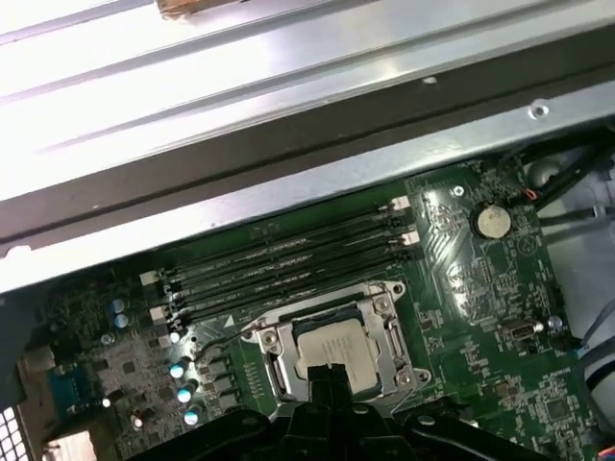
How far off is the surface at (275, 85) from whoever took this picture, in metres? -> approximately 0.252 metres
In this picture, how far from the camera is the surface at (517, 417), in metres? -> approximately 0.231 metres
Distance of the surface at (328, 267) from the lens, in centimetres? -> approximately 22.7 centimetres
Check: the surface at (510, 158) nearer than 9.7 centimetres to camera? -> no
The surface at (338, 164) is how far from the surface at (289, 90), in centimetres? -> approximately 19.0 centimetres
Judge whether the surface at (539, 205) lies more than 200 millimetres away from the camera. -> yes
